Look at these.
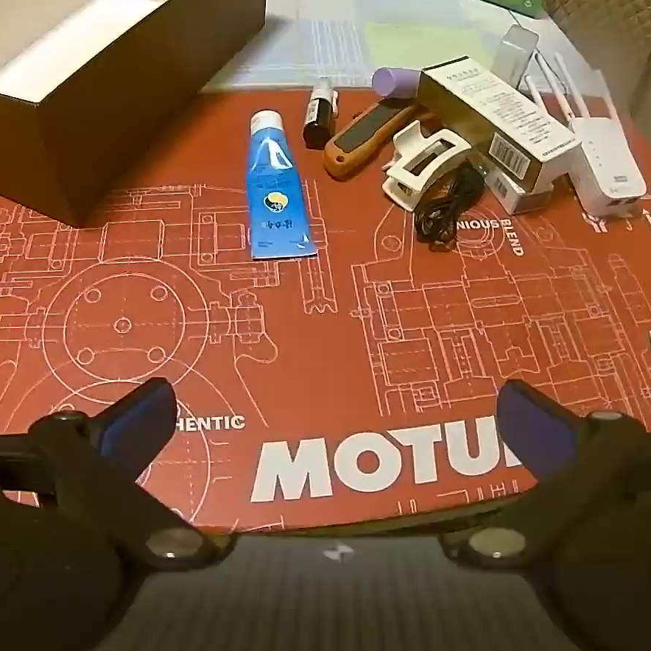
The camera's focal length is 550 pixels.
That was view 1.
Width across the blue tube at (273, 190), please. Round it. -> Roughly 4 centimeters.
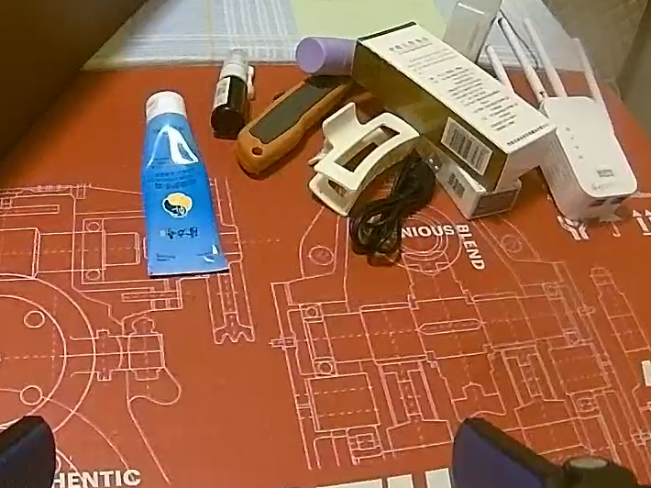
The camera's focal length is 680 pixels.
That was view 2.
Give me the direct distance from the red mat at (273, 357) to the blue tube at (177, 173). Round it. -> Roughly 14 centimeters.
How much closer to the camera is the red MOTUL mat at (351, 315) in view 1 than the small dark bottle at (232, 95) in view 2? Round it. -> 10 centimeters.
